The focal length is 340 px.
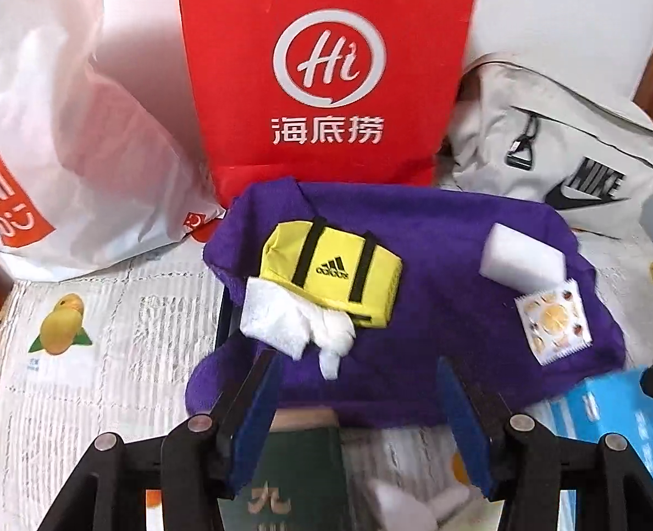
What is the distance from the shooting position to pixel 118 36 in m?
0.251

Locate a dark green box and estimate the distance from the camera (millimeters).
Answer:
[289, 511], 131 millimeters

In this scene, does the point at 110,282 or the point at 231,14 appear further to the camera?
the point at 110,282

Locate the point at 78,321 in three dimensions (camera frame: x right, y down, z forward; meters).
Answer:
(-0.235, 0.050, 0.251)

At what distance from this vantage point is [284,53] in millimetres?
217

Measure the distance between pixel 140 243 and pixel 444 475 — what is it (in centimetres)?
30.7

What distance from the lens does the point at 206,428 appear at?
7.4cm

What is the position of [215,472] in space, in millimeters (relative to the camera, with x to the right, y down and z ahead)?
(-27, 46, 63)

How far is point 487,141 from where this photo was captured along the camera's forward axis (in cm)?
31.8

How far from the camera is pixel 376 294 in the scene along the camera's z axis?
25.3cm

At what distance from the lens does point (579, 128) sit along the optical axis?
270 millimetres

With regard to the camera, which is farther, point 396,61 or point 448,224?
point 448,224

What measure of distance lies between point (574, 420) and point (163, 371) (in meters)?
0.317

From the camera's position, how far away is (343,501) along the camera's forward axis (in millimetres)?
138

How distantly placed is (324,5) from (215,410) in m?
0.248

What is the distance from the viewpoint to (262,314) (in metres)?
0.228

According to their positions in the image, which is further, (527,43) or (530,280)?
(527,43)

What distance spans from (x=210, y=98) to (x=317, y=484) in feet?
0.920
